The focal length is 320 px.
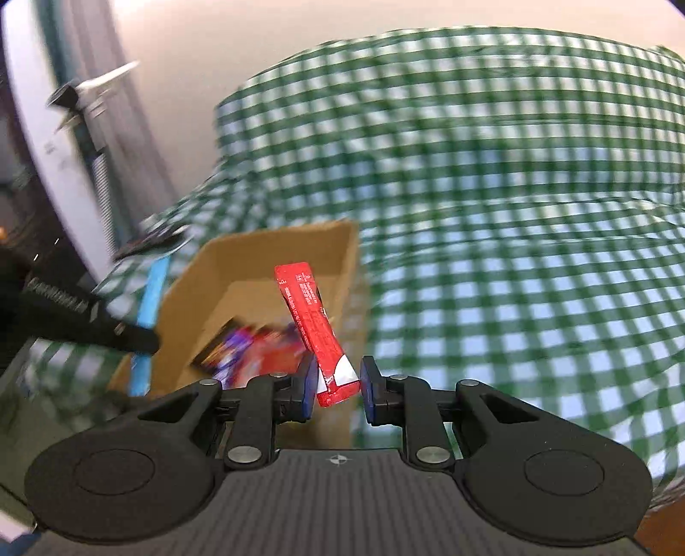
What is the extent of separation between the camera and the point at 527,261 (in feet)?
1.643

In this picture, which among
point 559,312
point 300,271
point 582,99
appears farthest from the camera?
point 582,99

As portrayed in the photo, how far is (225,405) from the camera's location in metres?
0.086

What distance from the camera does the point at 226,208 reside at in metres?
0.670

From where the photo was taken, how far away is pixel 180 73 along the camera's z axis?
79.1 centimetres

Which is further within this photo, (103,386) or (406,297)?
(406,297)

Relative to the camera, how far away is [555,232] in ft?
1.750

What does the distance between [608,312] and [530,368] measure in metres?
0.185

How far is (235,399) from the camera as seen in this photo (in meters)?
0.088

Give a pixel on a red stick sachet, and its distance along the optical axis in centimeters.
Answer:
(313,317), 15.1 centimeters

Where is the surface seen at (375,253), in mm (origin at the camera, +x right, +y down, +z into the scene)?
(71, -65, 630)

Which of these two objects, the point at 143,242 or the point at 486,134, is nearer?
the point at 143,242

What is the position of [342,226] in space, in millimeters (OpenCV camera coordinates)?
(4, -94, 497)

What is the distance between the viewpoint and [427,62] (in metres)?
0.558

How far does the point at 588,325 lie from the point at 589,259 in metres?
0.172

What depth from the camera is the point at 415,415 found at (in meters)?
0.073

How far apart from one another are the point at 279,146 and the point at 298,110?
101 millimetres

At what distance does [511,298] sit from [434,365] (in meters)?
0.175
